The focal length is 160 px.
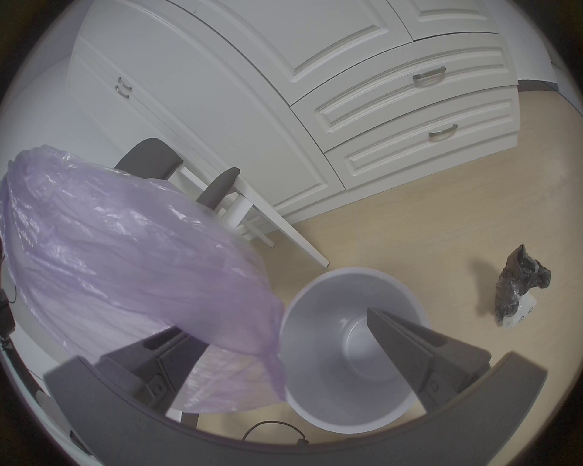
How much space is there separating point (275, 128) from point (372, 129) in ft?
0.985

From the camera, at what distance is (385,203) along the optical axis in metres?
0.535

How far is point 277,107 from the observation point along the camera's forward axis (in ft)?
1.277

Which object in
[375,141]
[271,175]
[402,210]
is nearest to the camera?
[375,141]

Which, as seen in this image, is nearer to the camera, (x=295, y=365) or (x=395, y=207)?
(x=295, y=365)

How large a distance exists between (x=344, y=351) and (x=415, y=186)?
595 mm

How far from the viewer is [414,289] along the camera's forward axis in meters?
0.327

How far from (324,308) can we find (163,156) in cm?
73.4

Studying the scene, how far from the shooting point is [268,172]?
23.32 inches

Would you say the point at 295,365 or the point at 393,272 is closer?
the point at 295,365

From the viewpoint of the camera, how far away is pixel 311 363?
0.819 feet

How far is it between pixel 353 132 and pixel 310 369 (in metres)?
0.606

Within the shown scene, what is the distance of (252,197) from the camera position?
35.2cm

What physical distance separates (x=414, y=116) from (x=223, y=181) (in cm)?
55.0

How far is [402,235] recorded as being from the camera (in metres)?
0.427

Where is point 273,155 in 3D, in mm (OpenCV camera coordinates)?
(-63, -281, 529)

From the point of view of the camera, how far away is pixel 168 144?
20.32 inches

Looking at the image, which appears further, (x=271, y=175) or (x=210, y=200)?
(x=271, y=175)

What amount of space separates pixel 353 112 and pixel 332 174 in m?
0.229

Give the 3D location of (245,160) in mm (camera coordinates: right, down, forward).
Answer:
(-177, -283, 558)

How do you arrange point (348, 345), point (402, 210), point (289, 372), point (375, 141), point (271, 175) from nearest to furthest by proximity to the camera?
point (289, 372) < point (348, 345) < point (375, 141) < point (402, 210) < point (271, 175)

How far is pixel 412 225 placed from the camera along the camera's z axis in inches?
16.52

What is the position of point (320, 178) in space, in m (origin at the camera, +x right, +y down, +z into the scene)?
(0.112, -0.210, 0.576)
